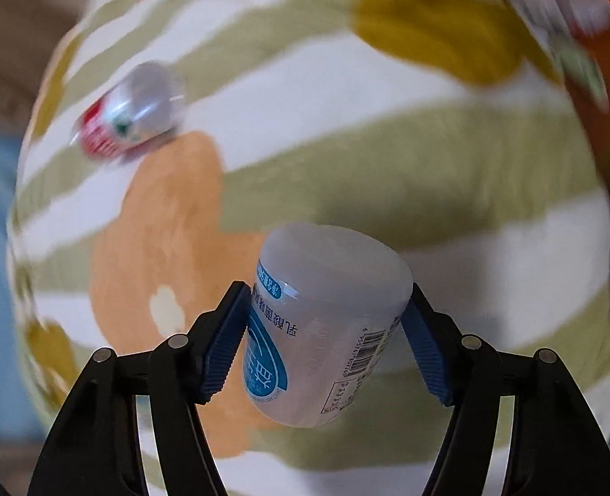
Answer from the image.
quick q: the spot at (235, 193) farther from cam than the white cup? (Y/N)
Y.
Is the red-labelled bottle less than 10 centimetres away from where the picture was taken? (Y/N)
N.
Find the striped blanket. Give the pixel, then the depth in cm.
(417, 155), 12.9 centimetres
